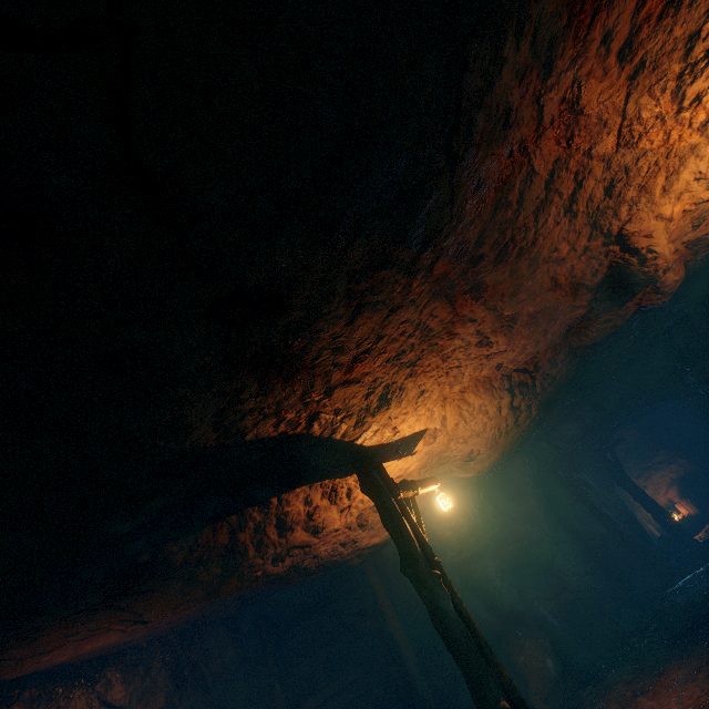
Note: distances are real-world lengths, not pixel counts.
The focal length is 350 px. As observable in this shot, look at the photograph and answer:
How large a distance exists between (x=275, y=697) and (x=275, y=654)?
2.83 ft

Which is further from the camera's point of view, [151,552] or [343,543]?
[343,543]

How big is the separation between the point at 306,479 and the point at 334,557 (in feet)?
9.83

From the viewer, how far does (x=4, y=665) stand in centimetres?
582

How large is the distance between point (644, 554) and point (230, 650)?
42.5 feet

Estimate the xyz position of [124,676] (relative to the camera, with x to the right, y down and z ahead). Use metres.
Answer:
(-5.28, 7.39, 8.14)

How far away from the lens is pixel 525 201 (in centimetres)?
460

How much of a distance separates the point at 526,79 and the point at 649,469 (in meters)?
22.0

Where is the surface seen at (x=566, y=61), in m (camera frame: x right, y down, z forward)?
(2.13, -2.94, 3.55)

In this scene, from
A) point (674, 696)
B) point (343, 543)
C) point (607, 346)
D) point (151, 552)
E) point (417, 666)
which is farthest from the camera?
point (607, 346)

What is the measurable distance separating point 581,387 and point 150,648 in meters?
14.0

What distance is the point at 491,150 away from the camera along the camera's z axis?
357 centimetres

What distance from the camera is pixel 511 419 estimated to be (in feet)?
27.3

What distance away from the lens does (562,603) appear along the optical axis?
402 inches

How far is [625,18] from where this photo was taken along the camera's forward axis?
11.4 ft

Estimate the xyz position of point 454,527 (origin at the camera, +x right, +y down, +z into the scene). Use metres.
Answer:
(2.87, 4.96, 10.13)

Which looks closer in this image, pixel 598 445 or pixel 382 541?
pixel 382 541

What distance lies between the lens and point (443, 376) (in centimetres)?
651

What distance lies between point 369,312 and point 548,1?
3.05 meters

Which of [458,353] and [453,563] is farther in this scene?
[453,563]

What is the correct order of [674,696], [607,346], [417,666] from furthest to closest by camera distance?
[607,346], [417,666], [674,696]

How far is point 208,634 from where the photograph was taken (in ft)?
31.7

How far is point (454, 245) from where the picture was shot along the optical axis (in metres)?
4.43
